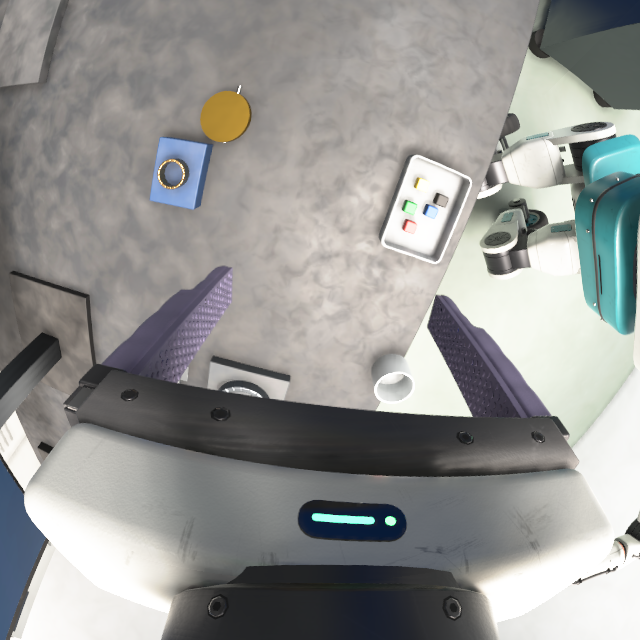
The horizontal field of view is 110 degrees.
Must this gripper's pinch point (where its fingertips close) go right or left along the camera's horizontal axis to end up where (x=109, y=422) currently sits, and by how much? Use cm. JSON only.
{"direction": "left", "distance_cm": 5.5}

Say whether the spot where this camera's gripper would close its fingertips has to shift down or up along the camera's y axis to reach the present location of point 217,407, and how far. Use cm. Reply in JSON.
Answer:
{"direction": "down", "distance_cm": 3.5}

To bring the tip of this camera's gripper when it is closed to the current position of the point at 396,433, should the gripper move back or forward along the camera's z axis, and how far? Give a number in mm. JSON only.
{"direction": "back", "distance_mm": 135}

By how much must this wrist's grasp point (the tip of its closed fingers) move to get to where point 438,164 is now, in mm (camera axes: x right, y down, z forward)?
(141, -182, 162)

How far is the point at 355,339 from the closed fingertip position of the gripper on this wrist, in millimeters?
331

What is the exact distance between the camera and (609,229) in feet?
1.190

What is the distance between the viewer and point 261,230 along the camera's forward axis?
17.56 inches

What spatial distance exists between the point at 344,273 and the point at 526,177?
568 mm

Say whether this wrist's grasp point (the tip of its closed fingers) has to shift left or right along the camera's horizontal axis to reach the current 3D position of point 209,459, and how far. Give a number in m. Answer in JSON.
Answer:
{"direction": "left", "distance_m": 0.030}

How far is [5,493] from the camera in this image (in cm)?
34.4

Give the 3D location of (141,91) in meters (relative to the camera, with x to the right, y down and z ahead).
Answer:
(-0.249, -0.318, 0.339)

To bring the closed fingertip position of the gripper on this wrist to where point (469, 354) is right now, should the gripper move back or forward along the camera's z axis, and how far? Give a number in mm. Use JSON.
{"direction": "back", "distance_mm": 62}

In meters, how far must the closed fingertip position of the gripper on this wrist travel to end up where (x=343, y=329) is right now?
0.318

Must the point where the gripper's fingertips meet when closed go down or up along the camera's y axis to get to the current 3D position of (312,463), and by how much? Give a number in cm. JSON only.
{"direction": "down", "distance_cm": 4.3}

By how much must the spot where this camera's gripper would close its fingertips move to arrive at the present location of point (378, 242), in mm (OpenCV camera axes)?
(74, -94, 245)

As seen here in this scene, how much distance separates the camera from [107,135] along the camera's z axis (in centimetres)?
36.6

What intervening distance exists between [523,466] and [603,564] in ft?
2.275

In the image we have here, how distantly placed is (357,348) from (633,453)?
234.3cm

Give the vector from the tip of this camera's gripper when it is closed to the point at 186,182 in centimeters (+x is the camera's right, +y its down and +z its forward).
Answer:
(-18.2, -16.5, 17.7)

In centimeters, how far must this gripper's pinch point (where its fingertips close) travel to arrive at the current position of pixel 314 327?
31.5
